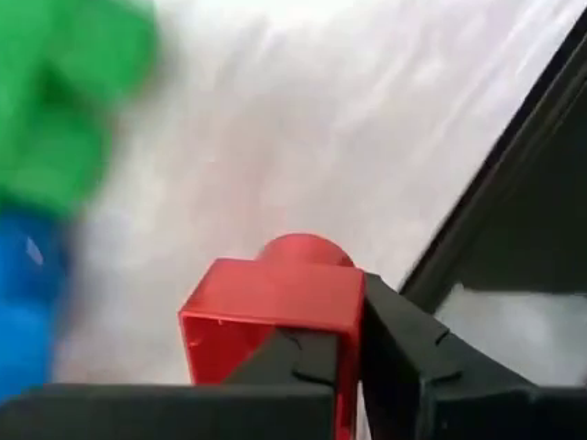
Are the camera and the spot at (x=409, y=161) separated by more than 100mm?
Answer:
yep
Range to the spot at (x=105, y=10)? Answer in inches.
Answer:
3.8in
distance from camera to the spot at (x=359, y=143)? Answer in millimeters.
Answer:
152mm
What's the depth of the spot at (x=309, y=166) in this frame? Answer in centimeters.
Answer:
15.1cm
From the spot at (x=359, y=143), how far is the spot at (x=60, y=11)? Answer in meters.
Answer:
0.095m
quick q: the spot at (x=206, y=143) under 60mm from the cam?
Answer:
nope
